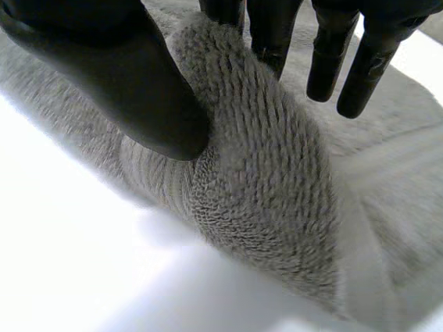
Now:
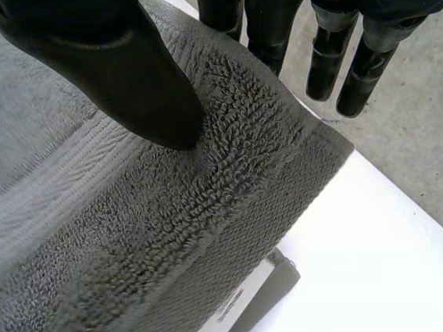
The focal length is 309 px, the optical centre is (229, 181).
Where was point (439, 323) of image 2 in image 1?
out of view
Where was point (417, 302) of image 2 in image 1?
out of view
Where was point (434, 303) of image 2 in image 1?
out of view
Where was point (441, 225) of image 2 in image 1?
out of view
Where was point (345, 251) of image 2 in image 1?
out of view
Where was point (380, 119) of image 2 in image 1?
out of view
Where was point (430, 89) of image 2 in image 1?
out of view
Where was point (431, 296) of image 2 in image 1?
out of view
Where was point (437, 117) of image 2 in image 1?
out of view
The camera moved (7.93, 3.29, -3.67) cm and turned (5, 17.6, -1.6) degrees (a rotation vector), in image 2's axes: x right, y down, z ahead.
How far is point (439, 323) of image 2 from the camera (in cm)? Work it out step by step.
In image 1: out of view, so can't triangulate
Depth ≈ 37.5 cm
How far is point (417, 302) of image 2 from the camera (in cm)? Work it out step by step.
In image 1: out of view, so can't triangulate
Depth ≈ 38.2 cm
